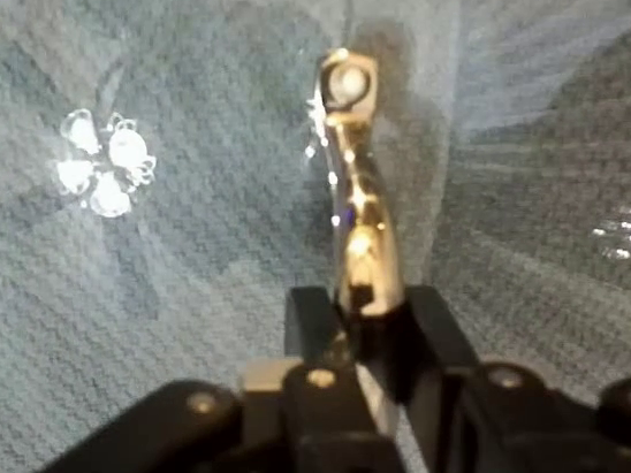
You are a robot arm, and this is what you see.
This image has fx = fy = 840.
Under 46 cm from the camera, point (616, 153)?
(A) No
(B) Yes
(B) Yes
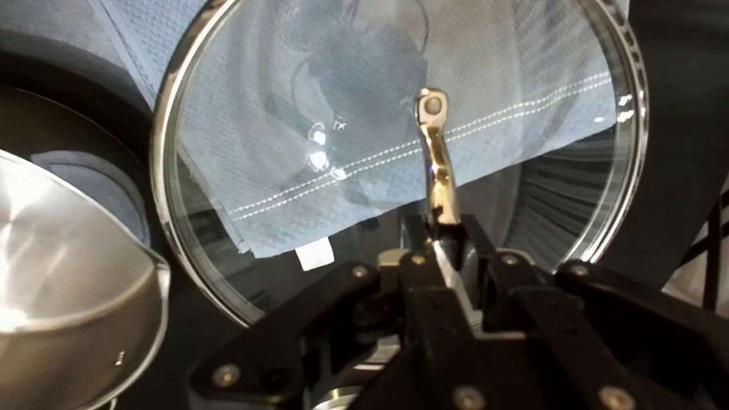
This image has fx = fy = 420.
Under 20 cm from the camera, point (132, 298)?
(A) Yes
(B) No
(B) No
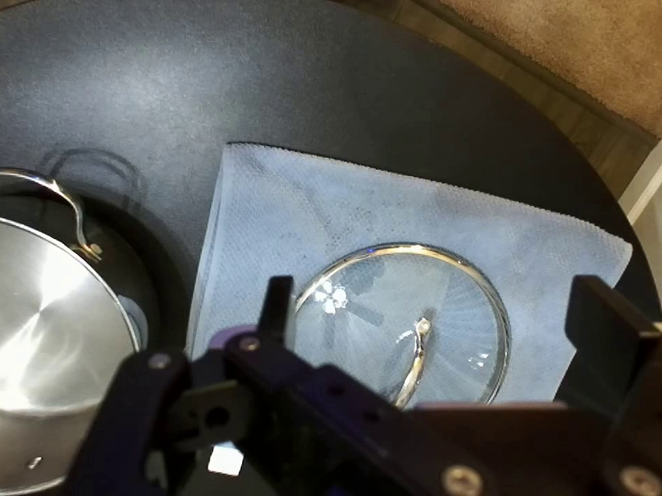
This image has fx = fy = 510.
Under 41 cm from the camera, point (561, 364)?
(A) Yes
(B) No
(B) No
